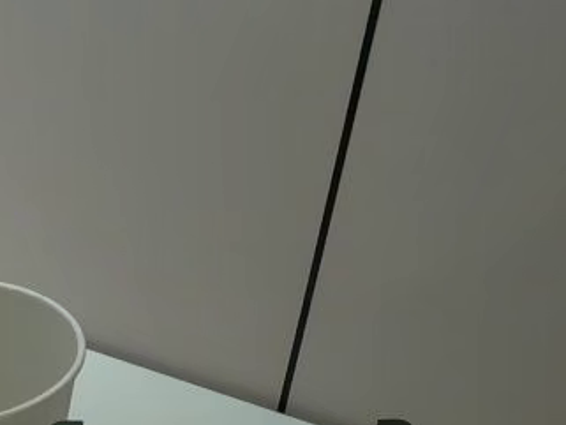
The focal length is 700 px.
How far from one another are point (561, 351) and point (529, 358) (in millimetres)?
15

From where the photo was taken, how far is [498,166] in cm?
33.3

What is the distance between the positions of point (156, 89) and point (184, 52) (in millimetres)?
24

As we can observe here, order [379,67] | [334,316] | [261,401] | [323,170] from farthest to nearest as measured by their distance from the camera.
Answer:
[261,401], [334,316], [323,170], [379,67]

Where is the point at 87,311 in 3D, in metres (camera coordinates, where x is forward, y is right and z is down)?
(0.417, -0.121, 0.061)

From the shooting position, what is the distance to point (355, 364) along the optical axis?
383mm

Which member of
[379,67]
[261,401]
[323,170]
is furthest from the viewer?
[261,401]

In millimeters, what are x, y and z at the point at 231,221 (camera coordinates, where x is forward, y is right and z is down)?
(374, -28, 5)

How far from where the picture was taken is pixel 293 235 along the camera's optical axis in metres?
0.37

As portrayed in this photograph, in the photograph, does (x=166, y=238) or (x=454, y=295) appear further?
(x=166, y=238)

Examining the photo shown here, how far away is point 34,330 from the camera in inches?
9.78

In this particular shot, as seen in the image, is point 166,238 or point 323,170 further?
point 166,238

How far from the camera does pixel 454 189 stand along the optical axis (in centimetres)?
34.0

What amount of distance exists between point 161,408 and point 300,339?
0.09 metres

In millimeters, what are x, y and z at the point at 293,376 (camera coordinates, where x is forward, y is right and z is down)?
(396, 6, 94)

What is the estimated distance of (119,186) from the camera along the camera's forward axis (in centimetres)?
38.3

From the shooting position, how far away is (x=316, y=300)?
1.235ft

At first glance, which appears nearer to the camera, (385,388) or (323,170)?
(323,170)

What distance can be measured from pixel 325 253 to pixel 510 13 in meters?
0.14

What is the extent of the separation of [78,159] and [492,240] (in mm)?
221

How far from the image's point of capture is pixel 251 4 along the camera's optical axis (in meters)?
0.34

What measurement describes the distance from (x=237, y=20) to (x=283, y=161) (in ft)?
0.23

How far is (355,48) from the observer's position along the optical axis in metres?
0.33
